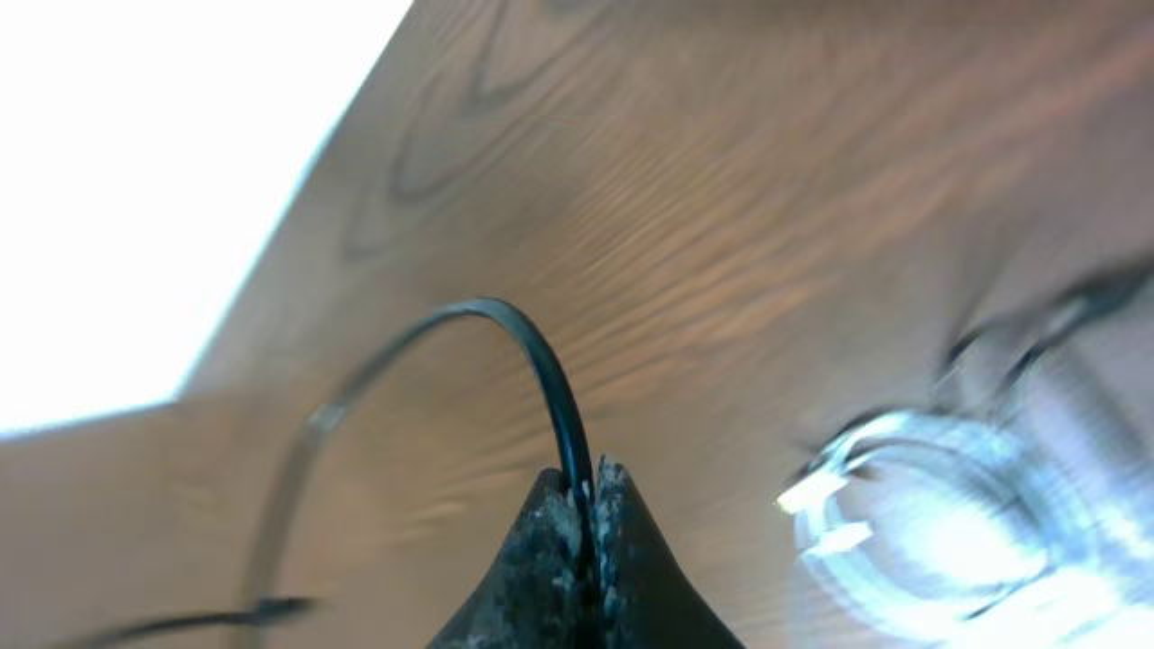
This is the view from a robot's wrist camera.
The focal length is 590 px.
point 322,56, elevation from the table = 5 centimetres
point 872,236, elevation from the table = 0 centimetres
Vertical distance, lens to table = 33 centimetres
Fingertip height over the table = 25 centimetres
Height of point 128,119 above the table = 16 centimetres
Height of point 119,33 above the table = 17 centimetres
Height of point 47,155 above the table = 19 centimetres
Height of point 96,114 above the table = 17 centimetres
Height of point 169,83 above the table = 14 centimetres
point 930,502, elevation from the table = 0 centimetres
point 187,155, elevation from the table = 11 centimetres
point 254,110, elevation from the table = 8 centimetres
